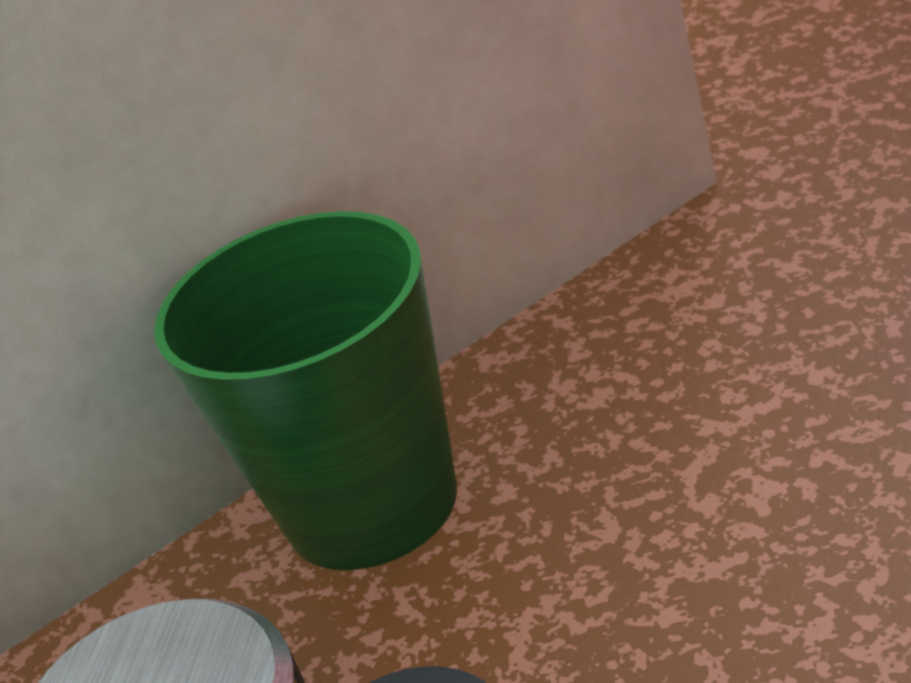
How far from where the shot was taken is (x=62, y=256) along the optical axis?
514 millimetres

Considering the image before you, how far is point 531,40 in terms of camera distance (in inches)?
23.18

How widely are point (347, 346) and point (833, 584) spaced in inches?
6.17

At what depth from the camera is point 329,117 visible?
1.810 ft

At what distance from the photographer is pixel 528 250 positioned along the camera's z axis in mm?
624

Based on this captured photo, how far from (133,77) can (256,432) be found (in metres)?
0.115

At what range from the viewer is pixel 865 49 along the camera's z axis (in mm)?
722

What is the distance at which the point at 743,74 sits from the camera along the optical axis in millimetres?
733

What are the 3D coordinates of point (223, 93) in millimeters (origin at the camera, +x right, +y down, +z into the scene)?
(-73, -78, 526)

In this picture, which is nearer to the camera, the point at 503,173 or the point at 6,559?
the point at 6,559

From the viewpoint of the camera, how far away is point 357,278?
1.804 ft

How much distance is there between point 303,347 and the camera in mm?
564

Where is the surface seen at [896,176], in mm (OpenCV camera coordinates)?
(170, -63, 639)

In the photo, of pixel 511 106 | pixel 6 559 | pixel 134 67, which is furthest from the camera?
pixel 511 106

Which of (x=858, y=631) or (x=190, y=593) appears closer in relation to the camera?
(x=858, y=631)

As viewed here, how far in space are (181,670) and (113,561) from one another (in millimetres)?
102

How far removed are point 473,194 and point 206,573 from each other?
0.164 meters
